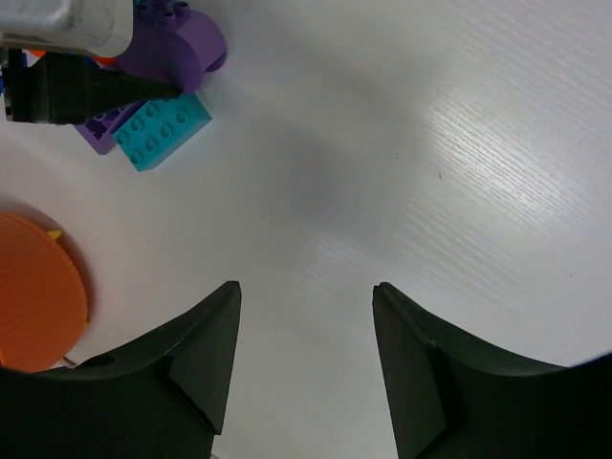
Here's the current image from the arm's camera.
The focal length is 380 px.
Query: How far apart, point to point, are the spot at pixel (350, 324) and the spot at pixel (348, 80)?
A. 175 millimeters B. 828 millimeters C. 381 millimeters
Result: A
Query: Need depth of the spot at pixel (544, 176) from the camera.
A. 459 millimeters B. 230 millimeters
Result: B
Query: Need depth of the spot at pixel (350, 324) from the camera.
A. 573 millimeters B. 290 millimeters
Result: B
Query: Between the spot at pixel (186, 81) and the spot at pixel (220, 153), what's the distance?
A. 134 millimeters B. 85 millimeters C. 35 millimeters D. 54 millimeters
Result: D
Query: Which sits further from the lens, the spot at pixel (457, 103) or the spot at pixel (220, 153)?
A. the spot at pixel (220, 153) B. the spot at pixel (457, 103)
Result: A
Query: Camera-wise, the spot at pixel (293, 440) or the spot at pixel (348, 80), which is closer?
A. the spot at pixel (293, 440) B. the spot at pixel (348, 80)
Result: B
